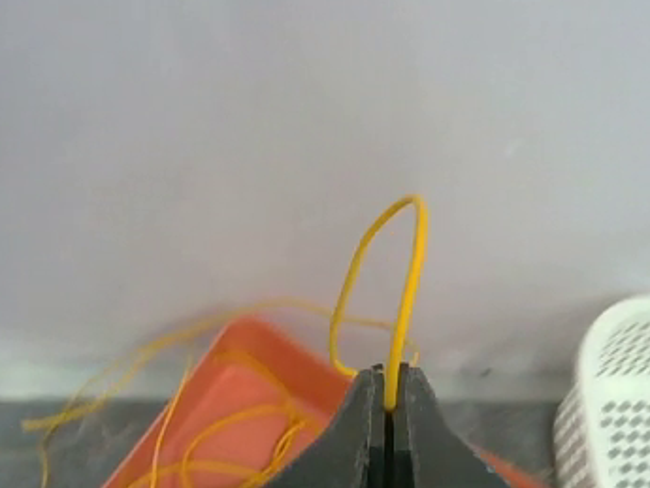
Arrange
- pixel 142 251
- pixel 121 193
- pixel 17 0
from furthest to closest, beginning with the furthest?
pixel 142 251, pixel 121 193, pixel 17 0

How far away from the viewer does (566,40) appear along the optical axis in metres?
0.271

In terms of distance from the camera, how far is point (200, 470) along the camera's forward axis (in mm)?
397

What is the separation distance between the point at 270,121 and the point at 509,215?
0.434 ft

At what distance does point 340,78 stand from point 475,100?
5.6 cm

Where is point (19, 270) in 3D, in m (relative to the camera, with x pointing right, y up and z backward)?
(-0.144, -0.013, -0.364)

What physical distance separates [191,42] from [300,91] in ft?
0.143

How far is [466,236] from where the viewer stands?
1.213ft

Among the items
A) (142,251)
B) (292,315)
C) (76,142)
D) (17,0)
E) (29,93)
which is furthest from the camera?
(292,315)

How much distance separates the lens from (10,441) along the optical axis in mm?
396

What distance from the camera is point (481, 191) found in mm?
342

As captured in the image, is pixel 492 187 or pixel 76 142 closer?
pixel 76 142

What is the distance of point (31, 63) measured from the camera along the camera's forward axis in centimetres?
26.7

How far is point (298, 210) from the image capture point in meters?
0.343

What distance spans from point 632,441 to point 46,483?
35.5cm

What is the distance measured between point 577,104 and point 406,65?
7.7cm

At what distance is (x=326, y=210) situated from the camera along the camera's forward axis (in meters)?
0.344

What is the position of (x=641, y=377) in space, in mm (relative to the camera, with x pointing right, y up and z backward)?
(218, -92, -483)

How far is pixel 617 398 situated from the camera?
478mm

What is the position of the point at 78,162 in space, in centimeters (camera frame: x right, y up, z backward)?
(-9.7, 3.2, -30.8)

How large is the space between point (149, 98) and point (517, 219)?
182 millimetres

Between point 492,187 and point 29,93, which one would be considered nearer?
point 29,93
